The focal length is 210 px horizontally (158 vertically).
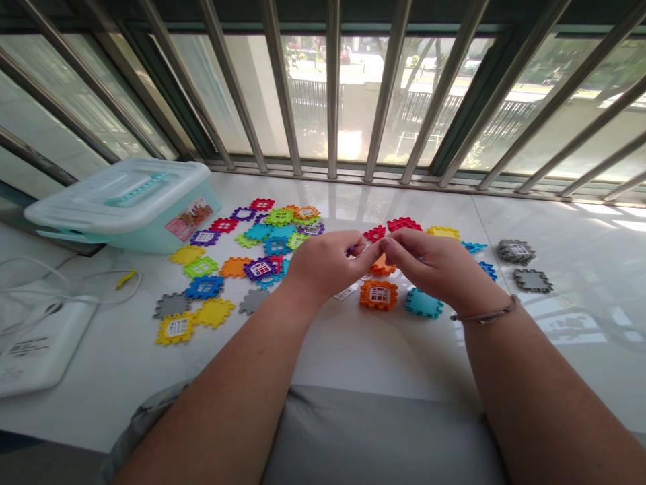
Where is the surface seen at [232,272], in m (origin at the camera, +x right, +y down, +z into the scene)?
(-0.161, 0.071, 0.384)

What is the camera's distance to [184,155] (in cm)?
62.8

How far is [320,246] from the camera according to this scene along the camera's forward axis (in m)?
0.24

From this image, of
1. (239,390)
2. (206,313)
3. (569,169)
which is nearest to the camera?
(239,390)

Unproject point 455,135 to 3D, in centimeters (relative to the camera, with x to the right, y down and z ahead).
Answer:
(31.3, -33.2, 47.9)

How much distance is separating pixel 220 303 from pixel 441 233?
0.42 metres

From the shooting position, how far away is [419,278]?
221 mm

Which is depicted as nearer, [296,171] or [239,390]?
[239,390]

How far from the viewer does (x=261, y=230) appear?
449 millimetres

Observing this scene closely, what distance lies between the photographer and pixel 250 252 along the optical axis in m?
0.41

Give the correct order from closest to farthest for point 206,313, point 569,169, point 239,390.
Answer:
1. point 239,390
2. point 206,313
3. point 569,169

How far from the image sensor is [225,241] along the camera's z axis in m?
0.44

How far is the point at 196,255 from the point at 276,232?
162 millimetres

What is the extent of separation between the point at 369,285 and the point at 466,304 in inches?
5.56

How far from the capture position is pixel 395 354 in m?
0.26

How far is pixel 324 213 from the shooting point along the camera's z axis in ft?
2.44

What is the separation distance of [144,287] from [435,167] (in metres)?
0.74

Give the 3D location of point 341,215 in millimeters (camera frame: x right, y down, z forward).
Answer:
(67, -127, 742)

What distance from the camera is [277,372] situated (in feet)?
0.66

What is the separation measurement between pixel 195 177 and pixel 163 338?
13.95 inches

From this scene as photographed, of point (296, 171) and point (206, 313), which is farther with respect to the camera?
point (296, 171)

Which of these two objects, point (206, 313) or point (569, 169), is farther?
point (569, 169)

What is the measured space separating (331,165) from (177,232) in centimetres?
40.5
